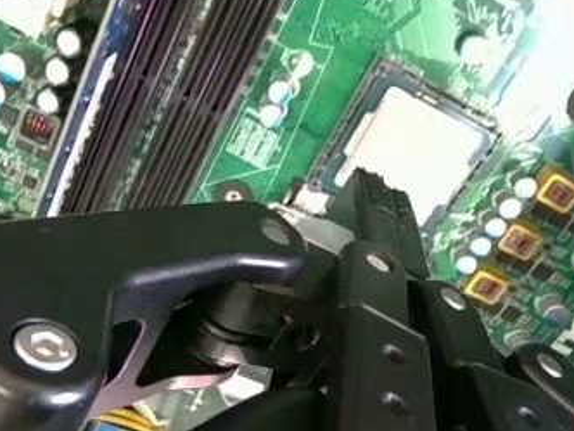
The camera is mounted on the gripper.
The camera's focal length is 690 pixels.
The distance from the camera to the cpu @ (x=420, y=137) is 19 cm.
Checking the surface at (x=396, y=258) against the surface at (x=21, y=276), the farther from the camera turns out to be the surface at (x=396, y=258).
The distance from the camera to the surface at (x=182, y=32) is 19 cm.
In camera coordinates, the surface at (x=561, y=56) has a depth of 19 cm.
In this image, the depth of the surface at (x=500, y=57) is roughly 19 cm.
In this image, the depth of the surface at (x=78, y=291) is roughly 8 cm.
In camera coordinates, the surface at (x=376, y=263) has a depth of 12 cm.
